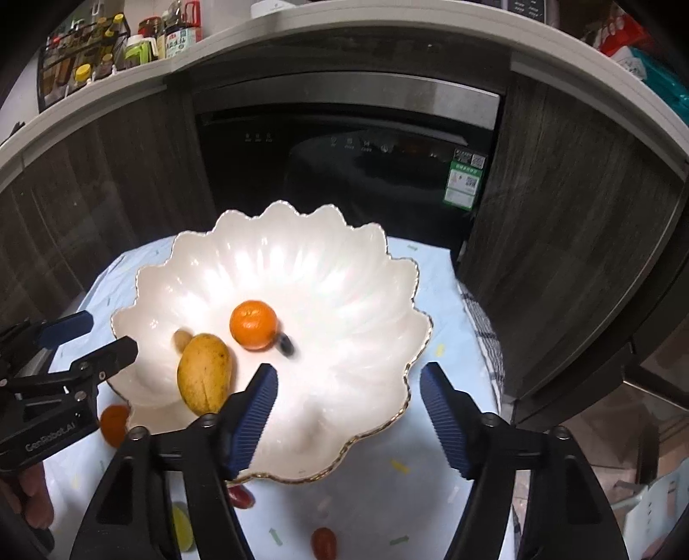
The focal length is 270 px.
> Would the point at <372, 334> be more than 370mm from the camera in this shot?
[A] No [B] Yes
A
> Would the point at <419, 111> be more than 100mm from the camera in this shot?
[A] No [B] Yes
B
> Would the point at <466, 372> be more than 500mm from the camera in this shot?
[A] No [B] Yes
A
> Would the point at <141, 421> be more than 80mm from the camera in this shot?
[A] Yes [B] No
A
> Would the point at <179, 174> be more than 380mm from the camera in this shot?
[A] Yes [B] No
A
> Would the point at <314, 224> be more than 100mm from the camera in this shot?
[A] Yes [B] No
A
